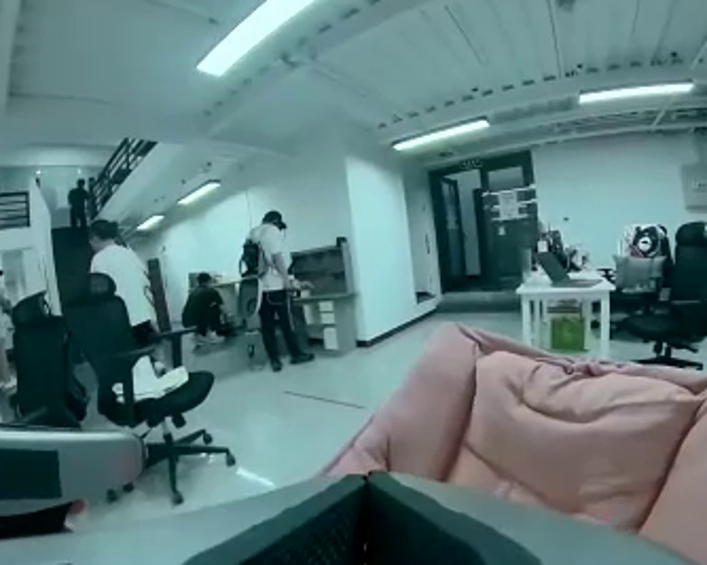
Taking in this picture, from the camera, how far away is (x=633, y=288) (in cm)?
275.6

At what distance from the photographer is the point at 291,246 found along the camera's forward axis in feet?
14.060

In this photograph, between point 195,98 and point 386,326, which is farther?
point 386,326

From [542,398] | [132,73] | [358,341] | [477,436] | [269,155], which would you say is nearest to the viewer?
[542,398]

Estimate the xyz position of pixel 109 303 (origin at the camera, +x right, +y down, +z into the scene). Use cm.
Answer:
(-140.9, 9.3, 161.0)

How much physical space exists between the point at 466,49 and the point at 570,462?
331.3 cm

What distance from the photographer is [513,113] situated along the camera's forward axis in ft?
12.073

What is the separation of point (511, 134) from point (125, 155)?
655.9cm

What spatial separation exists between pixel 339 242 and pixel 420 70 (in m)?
2.030

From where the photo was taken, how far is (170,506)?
1.230 m

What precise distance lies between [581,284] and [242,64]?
10.397ft

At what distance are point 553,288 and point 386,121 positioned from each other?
3284 millimetres

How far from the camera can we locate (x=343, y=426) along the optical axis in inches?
77.98

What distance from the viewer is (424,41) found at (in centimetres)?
241.3

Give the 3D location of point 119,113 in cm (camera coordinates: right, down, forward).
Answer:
(-229.8, -170.6, 263.9)

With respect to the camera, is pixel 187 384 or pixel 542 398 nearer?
pixel 542 398

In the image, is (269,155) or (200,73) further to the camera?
(269,155)

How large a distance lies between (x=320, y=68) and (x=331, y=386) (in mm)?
2918

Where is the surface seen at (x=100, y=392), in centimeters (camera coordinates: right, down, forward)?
(-128.0, 51.9, 132.5)

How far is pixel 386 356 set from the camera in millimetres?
3372

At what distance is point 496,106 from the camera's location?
333.6cm

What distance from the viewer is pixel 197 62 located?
179.4cm

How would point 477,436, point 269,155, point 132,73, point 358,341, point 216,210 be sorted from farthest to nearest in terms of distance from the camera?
point 216,210, point 269,155, point 358,341, point 132,73, point 477,436
